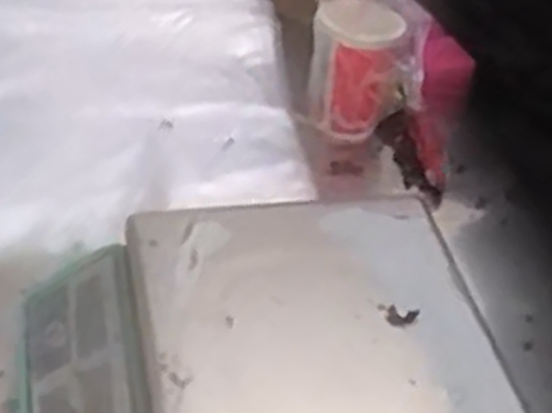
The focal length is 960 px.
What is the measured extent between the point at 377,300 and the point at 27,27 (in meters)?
0.586

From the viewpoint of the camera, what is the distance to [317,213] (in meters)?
0.718

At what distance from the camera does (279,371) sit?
1.978 ft

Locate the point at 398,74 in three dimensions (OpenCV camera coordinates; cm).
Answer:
(11.9, -12.8, 92.4)

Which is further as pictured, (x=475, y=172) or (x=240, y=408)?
(x=475, y=172)

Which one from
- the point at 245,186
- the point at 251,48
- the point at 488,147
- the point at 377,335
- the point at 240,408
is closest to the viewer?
the point at 240,408

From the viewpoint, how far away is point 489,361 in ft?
2.035

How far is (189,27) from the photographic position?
1080 mm

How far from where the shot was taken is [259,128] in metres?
0.940

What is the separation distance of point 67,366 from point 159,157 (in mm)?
291

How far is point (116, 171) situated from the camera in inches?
34.53

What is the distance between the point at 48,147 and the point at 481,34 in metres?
0.468

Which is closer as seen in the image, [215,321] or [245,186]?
[215,321]

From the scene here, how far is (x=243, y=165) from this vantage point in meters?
0.891

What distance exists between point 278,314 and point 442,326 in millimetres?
109

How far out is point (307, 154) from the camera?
0.924 m

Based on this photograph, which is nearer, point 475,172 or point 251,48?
point 475,172

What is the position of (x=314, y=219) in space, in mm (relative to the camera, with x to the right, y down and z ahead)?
(29, 9, 714)

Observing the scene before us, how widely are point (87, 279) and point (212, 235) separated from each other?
9.7 cm

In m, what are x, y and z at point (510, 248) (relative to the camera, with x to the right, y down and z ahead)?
(0.219, 0.039, 0.892)

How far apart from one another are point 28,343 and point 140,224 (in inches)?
4.46

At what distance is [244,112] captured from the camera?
0.961 meters

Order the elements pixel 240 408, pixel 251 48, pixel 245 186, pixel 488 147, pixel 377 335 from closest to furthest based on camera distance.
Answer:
pixel 240 408 < pixel 377 335 < pixel 245 186 < pixel 488 147 < pixel 251 48
